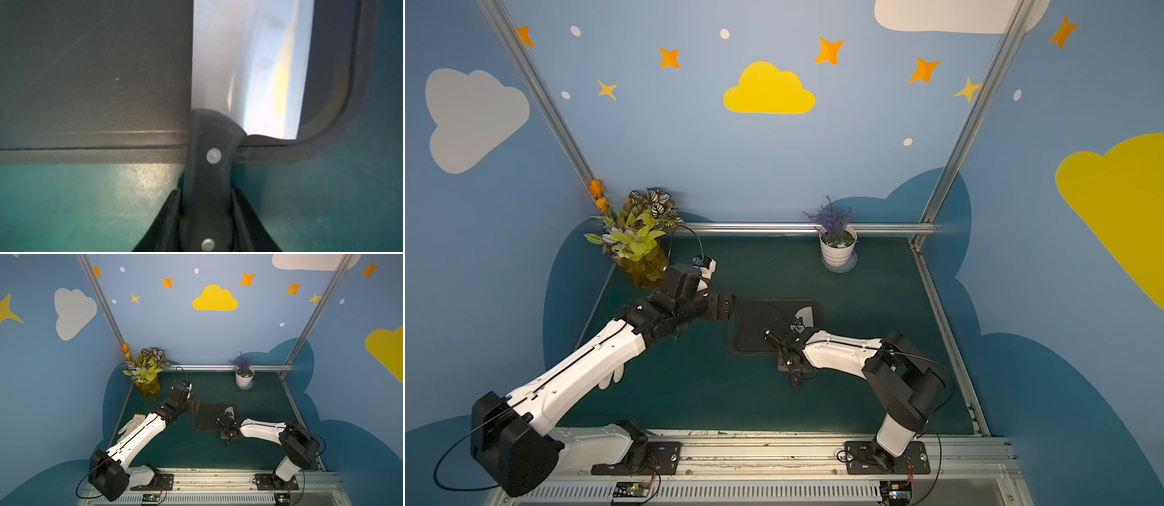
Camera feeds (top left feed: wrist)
According to the wrist camera, the cutting board at <87, 65> sits relative to the claw's center line at 7.9 cm up.
The knife at <250, 65> lies ahead of the gripper tips, along the gripper axis, by 2.3 cm.
To be level with the cutting board at <87, 65>, the gripper must still advance 3.1 cm.
Relative to the end effector, the cutting board at <87, 65> falls on the left.
Pointing the fingers straight at the knife at <250, 65> calls for a shift of 2.3 cm to the right and 7.9 cm up.
